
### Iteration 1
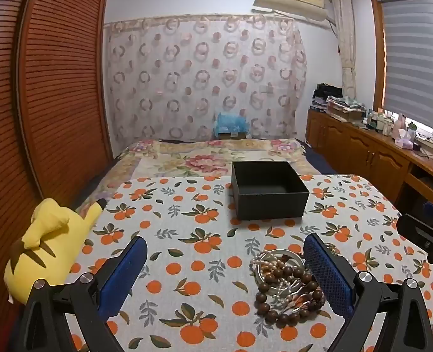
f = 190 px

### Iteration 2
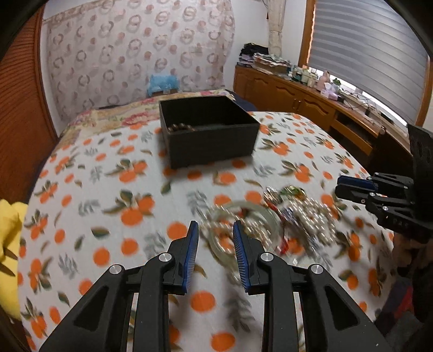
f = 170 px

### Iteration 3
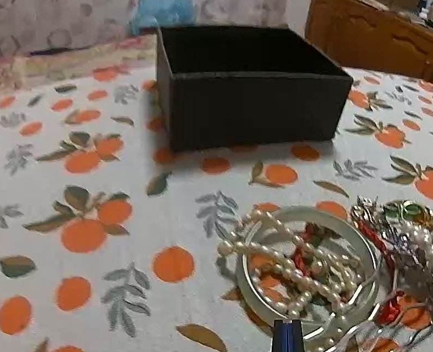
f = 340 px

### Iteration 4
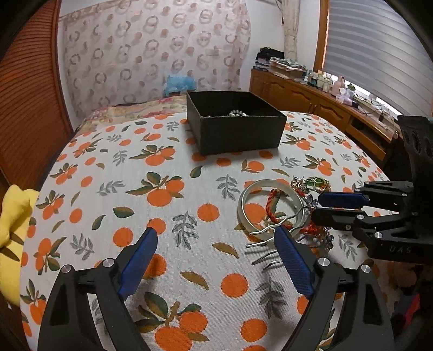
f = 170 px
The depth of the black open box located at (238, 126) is 0.20 meters.
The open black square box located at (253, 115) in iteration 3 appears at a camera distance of 0.23 meters.
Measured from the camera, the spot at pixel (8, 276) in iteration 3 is 0.15 meters away.
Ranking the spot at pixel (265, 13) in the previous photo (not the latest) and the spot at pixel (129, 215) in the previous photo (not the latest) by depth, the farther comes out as the spot at pixel (265, 13) in the previous photo (not the latest).
